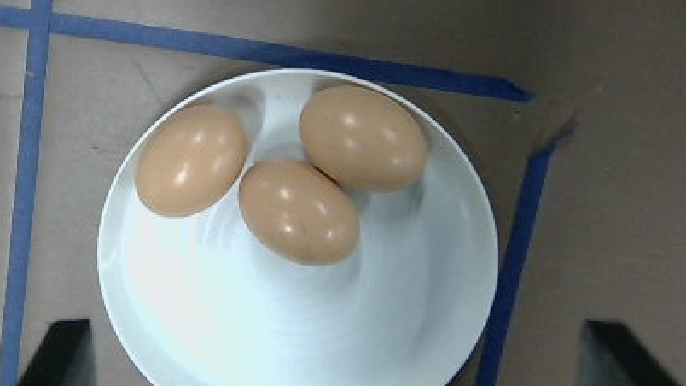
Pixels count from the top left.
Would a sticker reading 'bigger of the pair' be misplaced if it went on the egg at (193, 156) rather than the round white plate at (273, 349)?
yes
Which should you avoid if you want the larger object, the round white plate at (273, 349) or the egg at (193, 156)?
the egg
